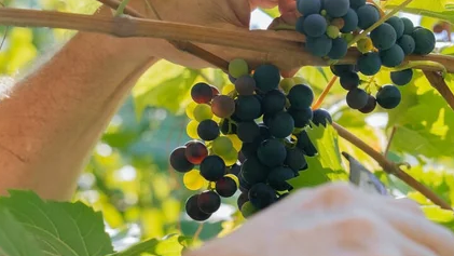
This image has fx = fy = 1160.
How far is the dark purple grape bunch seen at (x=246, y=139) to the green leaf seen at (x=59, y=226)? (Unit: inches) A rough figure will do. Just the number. 5
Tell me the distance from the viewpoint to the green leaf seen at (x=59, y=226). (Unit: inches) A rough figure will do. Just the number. 29
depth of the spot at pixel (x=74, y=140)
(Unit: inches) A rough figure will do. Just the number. 40
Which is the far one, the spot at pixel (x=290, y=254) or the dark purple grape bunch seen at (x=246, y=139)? dark purple grape bunch seen at (x=246, y=139)
